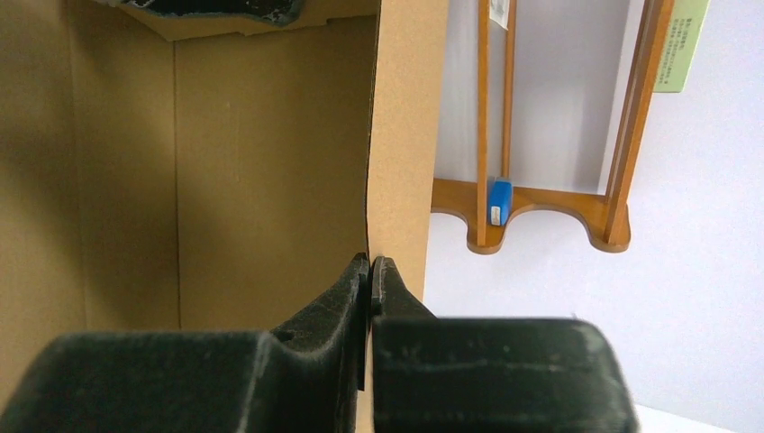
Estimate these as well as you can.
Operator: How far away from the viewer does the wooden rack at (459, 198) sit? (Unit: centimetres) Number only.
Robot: 52.4
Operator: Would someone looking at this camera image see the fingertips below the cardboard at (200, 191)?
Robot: Yes.
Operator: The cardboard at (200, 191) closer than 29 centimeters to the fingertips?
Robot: Yes.
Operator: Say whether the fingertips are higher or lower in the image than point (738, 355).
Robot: Higher.
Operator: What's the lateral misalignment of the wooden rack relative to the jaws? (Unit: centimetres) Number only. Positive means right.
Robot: +9.9
